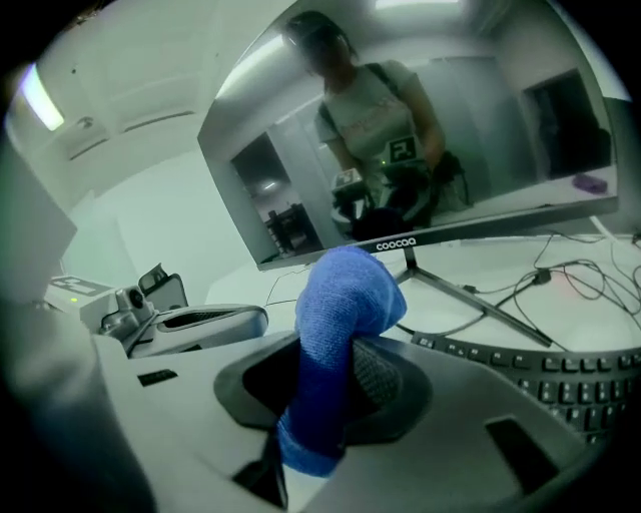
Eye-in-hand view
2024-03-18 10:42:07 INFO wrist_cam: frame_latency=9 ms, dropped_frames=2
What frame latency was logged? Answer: The logged frame latency was 9 ms.
Looking at this photo, what's the depth of the spot at pixel [416, 148]? (in millimeters) Leave out the unit. Answer: 115
how far away is the blue cloth at [346, 296] from the camera in this shot
(in millimeters) Leave out the unit. Answer: 85
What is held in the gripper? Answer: A blue cloth is held in the gripper.
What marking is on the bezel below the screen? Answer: There is white brand lettering in the middle of the lower bezel.
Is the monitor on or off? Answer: The monitor looks switched off, with only reflections on its dark screen.
